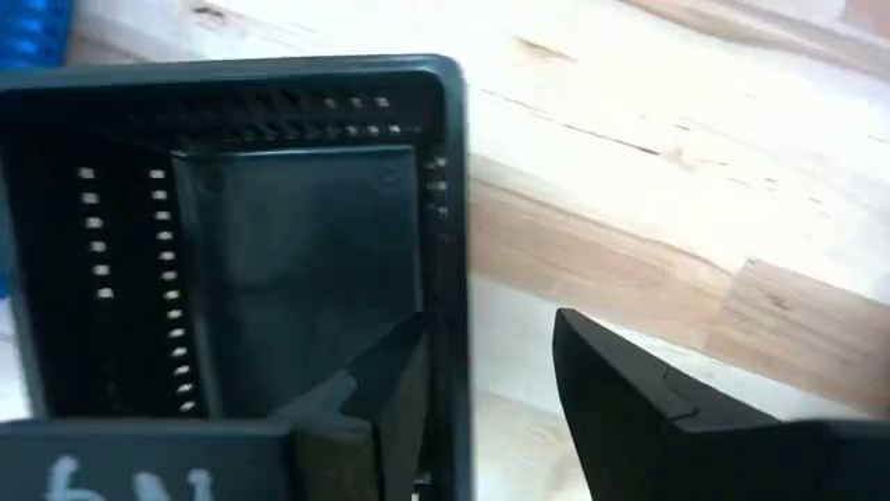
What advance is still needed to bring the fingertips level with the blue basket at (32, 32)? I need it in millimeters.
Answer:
66 mm
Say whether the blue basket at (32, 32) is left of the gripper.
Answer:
yes
